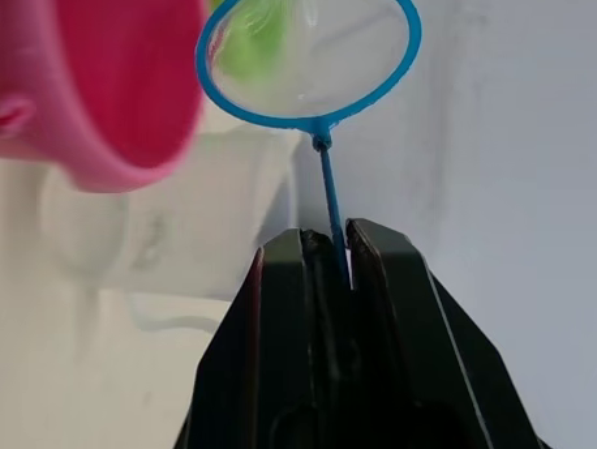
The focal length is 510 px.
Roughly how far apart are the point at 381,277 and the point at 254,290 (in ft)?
0.056

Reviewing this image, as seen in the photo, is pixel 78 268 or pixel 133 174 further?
pixel 78 268

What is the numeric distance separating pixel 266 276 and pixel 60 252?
0.215 m

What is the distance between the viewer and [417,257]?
7.3 centimetres

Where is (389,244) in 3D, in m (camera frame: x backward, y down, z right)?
(-0.076, 0.003, 0.013)

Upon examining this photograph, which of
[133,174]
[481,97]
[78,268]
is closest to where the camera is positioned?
[133,174]

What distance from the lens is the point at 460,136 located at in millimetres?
713

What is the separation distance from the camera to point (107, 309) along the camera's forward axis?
290 mm

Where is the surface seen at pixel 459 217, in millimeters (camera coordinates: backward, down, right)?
(-767, -11, 240)

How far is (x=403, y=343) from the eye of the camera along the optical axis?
0.202 feet

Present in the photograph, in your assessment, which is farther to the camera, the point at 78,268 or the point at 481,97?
the point at 481,97

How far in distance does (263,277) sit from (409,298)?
20 mm

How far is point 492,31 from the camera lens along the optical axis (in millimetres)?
634

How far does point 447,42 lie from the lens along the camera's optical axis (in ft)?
2.135

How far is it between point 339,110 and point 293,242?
93 millimetres

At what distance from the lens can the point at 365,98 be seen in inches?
6.39

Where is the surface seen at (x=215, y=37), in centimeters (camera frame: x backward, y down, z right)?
(-17.0, -6.4, -2.8)

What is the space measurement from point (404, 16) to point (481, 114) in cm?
56.4

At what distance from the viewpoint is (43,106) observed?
4.92 inches

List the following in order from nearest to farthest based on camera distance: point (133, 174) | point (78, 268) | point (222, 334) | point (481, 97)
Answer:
point (222, 334) < point (133, 174) < point (78, 268) < point (481, 97)

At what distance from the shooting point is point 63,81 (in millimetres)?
126

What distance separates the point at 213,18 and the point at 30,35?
6.9 cm
